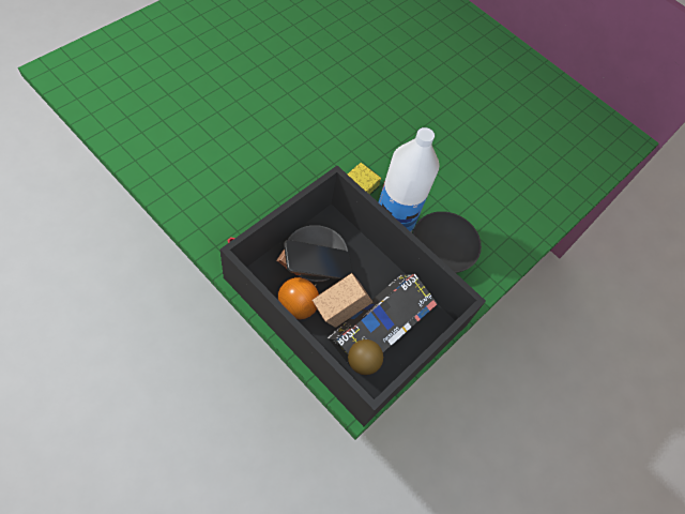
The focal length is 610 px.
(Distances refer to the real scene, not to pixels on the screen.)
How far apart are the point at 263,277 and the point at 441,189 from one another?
1.511 feet

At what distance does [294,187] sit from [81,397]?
2.860 feet

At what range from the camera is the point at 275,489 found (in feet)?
5.278

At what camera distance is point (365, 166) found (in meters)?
1.348

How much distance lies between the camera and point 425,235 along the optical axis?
1312 millimetres

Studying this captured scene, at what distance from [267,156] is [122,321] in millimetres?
748

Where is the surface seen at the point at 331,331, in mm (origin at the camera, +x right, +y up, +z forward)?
(-22, -145, 1188)

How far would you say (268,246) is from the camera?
4.062ft

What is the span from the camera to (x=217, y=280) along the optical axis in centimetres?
121.4

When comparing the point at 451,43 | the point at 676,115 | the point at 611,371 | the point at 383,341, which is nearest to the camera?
the point at 383,341

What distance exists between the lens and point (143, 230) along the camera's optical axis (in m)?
1.926

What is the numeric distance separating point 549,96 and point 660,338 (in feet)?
3.031

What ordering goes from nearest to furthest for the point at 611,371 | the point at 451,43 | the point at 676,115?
the point at 676,115, the point at 451,43, the point at 611,371

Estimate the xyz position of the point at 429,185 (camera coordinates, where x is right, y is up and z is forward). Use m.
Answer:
(0.162, 0.132, 1.128)

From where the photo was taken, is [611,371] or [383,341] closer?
[383,341]

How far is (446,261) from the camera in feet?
4.238

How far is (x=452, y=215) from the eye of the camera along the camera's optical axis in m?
1.312

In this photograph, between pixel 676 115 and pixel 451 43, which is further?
pixel 451 43

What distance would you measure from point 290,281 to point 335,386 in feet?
0.703

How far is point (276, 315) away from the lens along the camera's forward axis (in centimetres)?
109.6

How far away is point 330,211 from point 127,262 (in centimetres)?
84.5

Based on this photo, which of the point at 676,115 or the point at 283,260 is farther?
the point at 676,115

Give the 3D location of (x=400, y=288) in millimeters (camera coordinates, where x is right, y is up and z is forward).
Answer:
(108, -58, 1122)
